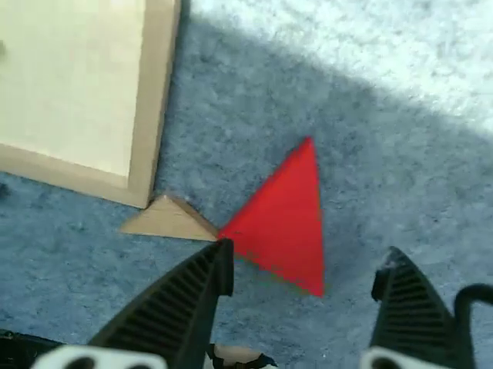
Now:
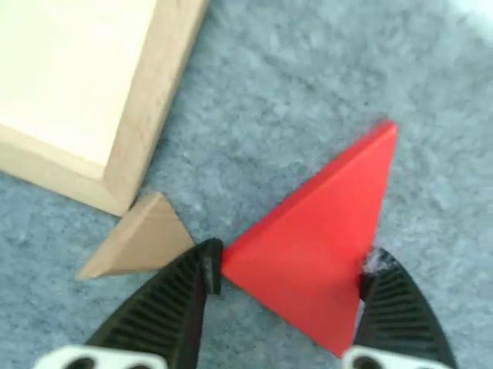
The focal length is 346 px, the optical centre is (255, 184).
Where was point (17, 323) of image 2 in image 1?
[85, 281]
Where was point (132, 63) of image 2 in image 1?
[130, 116]
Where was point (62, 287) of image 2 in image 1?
[111, 255]
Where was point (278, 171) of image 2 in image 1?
[236, 170]
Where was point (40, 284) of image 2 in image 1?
[96, 253]
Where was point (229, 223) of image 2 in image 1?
[211, 206]
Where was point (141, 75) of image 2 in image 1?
[135, 126]
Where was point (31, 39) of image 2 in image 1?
[67, 108]
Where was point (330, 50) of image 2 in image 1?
[252, 94]
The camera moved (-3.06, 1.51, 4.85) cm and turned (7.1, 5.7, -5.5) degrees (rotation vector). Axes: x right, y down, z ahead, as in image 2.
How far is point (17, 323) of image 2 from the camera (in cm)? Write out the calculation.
Match in image 1: (85, 281)
Lens distortion: small
Corrected for the turn = (85, 281) rotated by (-7.1, -5.7, 5.5) degrees = (20, 316)
Disparity in y = 316 − 323 = -7 px, too small to triangulate
Estimated depth ≈ 13.9 cm
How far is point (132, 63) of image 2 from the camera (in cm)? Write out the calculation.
Match in image 1: (130, 116)
Lens distortion: small
Corrected for the turn = (130, 116) rotated by (-7.1, -5.7, 5.5) degrees = (98, 144)
Disparity in y = 144 − 63 = 81 px
Pixels from centre = 144 − 184 = -40 px
Depth = (focal length × move down − pixels from centre × move ahead) / disparity = (346 × 1.51 − (-40) × 4.85) / 81 = (522.46 − (-194)) / 81 = 716.46 / 81 = 8.8 cm
